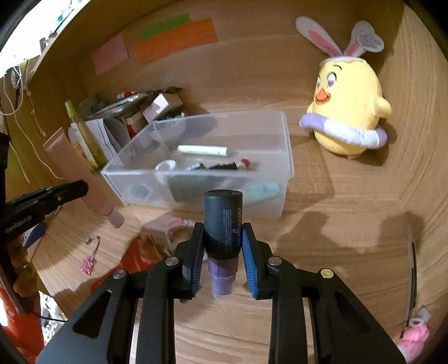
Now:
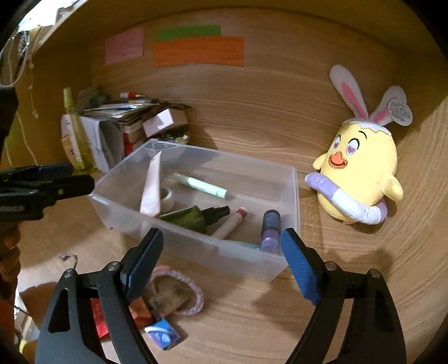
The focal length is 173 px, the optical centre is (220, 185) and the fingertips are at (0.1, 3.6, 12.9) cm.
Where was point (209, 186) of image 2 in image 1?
[210, 148]
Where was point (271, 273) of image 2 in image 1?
[278, 207]
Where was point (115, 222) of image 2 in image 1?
[130, 194]
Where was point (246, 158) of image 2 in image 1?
[237, 113]
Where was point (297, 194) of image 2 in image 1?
[287, 129]
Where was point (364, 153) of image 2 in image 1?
[343, 81]
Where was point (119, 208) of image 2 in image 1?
[132, 180]
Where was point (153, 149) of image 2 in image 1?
[155, 130]
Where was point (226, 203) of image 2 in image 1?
[229, 160]
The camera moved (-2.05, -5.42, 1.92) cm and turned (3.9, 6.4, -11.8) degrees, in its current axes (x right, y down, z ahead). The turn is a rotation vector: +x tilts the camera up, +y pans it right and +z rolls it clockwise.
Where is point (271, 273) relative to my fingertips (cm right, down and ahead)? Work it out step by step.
Same point in image 1: (278, 207)
Lens distortion: too large to triangulate
Depth by eye ≈ 16.0 cm
Right of the camera ≈ 5.4 cm
Down from the camera ≈ 9.2 cm
Offset = (right, down, depth) − fingertips = (5.4, 9.2, 16.0) − (0.1, 3.6, 12.9) = (5.3, 5.6, 3.1) cm
Is that point where the fingertips would close? no
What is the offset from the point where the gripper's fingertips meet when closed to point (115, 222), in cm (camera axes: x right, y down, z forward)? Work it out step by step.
Same point in image 1: (130, 194)
Lens distortion: too large to triangulate
Depth by eye ≈ 20.6 cm
Right of the camera ≈ -14.7 cm
Down from the camera ≈ 5.1 cm
Offset = (right, down, depth) − fingertips = (-14.7, 5.1, 20.6) − (0.1, 3.6, 12.9) = (-14.8, 1.5, 7.7) cm
Is that point where the fingertips would close? no
